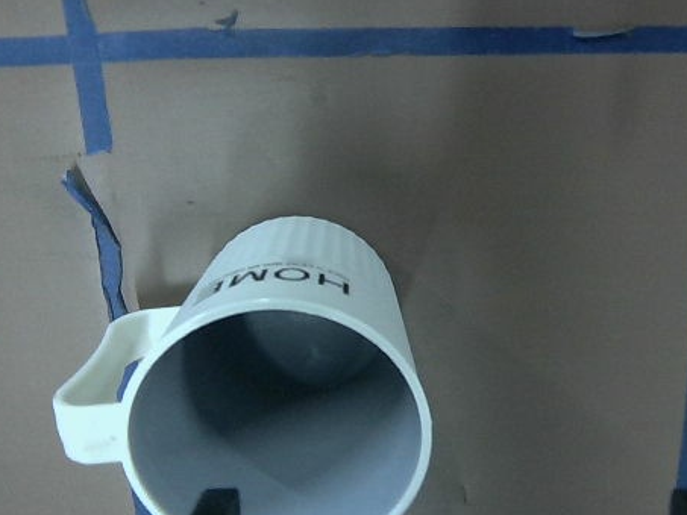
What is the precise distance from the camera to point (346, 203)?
270 mm

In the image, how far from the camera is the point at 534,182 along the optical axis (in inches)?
10.49

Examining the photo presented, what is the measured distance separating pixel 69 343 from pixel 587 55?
0.23 meters

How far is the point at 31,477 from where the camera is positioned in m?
0.31

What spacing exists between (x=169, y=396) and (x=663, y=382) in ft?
0.67

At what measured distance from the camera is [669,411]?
298 mm

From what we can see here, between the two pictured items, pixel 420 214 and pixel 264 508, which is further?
pixel 420 214

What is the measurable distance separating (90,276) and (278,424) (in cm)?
9.3

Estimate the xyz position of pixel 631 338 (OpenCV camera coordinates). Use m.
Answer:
(0.121, 0.034, 0.287)

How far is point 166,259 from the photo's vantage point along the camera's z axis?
10.94 inches

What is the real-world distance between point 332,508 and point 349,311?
72mm

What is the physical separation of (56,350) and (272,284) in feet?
0.45

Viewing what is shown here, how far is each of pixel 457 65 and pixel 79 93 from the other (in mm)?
136

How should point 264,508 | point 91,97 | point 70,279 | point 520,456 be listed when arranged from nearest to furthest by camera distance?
point 264,508 → point 91,97 → point 70,279 → point 520,456

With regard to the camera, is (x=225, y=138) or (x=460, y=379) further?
(x=460, y=379)

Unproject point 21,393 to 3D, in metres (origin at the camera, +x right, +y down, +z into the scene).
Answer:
(-0.130, 0.055, 0.296)

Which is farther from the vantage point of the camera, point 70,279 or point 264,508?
point 70,279

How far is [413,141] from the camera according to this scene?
0.860ft

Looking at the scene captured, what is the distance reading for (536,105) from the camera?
25.7 cm

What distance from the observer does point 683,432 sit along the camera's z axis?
301 millimetres

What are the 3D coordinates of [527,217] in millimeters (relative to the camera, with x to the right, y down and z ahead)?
(72, -16, 271)

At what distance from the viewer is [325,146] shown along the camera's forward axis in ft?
0.86

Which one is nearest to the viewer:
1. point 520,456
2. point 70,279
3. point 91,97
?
point 91,97
